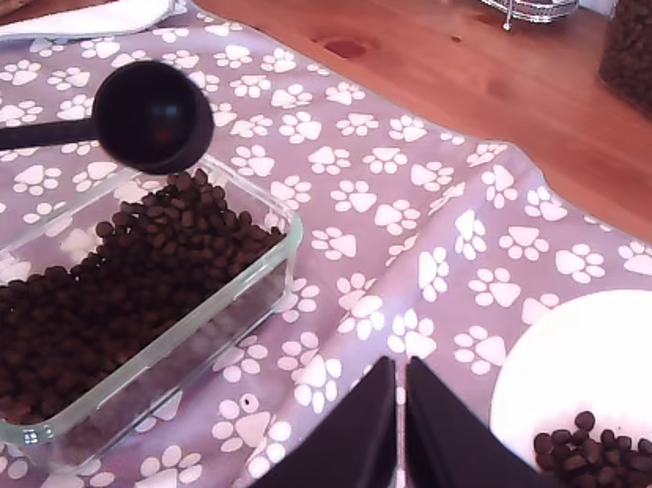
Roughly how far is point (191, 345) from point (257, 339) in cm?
5.6

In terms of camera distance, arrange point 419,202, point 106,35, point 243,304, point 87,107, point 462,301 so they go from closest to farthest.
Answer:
point 243,304 < point 462,301 < point 419,202 < point 87,107 < point 106,35

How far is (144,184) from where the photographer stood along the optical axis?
45.0cm

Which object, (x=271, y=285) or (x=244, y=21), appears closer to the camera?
(x=271, y=285)

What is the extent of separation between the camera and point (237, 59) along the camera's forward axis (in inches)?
24.79

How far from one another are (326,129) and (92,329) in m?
0.25

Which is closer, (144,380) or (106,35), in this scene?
(144,380)

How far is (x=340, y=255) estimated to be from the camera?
470 millimetres

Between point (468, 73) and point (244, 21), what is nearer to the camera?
point (468, 73)

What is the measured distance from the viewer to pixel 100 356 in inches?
14.79

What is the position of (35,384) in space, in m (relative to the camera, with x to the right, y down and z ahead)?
(-0.134, 0.065, 0.348)

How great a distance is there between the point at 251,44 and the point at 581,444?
1.488ft

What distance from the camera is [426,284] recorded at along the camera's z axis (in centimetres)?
44.2

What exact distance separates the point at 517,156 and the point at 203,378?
26.7cm

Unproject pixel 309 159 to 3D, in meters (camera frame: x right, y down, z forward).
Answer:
(-0.012, -0.064, 0.539)

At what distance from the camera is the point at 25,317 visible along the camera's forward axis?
39.2cm

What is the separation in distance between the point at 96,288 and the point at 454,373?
0.695ft

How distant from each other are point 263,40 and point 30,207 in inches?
9.99

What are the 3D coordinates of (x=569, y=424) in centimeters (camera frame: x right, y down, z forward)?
(11.8, 8.8, 34.1)

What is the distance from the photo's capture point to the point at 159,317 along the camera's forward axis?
0.41m

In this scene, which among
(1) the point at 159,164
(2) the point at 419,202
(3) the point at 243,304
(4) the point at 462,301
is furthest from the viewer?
(2) the point at 419,202

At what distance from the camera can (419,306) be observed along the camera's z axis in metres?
0.44

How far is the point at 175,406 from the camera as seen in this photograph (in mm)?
398
